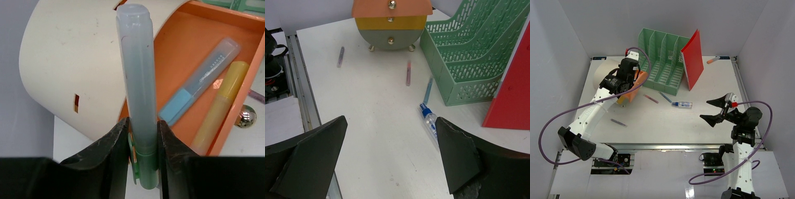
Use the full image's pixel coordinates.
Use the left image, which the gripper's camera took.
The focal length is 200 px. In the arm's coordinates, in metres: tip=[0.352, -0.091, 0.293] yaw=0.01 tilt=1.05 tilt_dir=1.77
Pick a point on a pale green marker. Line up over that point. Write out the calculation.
Pale green marker: pixel (138, 67)
Spot straight below the gripper: (192, 126)
Error right in the picture ≈ 0.016 m, after correcting for the viewing angle (in raw pixels, the point is left of the landing spot)
Error up in the picture ≈ 0.026 m
Picture right, in the arm's axes = (cos(yaw), sin(yaw)) = (cos(0.01), sin(0.01)) = (1.000, 0.010)
Picture up, in the arm's axes = (-sin(yaw), cos(yaw)) = (-0.010, 1.000)
Move = error right × picture right + error up × picture up = 0.016 × (1.000, 0.010) + 0.026 × (-0.010, 1.000) = (0.016, 0.026) m
New position = tip + move = (0.352, -0.091) + (0.016, 0.026) = (0.368, -0.065) m
Distance to move = √(0.016² + 0.026²) = 0.031 m
Already lined up (within 0.02 m)? 0.031 ≥ 0.02, so no
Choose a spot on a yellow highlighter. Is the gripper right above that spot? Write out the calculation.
Yellow highlighter: pixel (221, 107)
Spot straight below the gripper: (192, 126)
Error right in the picture ≈ 0.054 m
Error up in the picture ≈ 0.018 m
Picture right, in the arm's axes = (cos(yaw), sin(yaw)) = (cos(0.01), sin(0.01)) = (1.000, 0.010)
Picture up, in the arm's axes = (-sin(yaw), cos(yaw)) = (-0.010, 1.000)
Move = error right × picture right + error up × picture up = 0.054 × (1.000, 0.010) + 0.018 × (-0.010, 1.000) = (0.054, 0.019) m
New position = tip + move = (0.352, -0.091) + (0.054, 0.019) = (0.406, -0.072) m
Distance to move = √(0.054² + 0.019²) = 0.057 m
Lined up (within 0.02 m)? 0.057 ≥ 0.02, so no
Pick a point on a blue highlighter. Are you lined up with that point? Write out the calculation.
Blue highlighter: pixel (197, 86)
Spot straight below the gripper: (192, 126)
Error right in the picture ≈ 0.030 m
Error up in the picture ≈ 0.043 m
Picture right, in the arm's axes = (cos(yaw), sin(yaw)) = (cos(0.01), sin(0.01)) = (1.000, 0.010)
Picture up, in the arm's axes = (-sin(yaw), cos(yaw)) = (-0.010, 1.000)
Move = error right × picture right + error up × picture up = 0.030 × (1.000, 0.010) + 0.043 × (-0.010, 1.000) = (0.030, 0.043) m
New position = tip + move = (0.352, -0.091) + (0.030, 0.043) = (0.382, -0.048) m
Distance to move = √(0.030² + 0.043²) = 0.052 m
Lined up (within 0.02 m)? 0.052 ≥ 0.02, so no
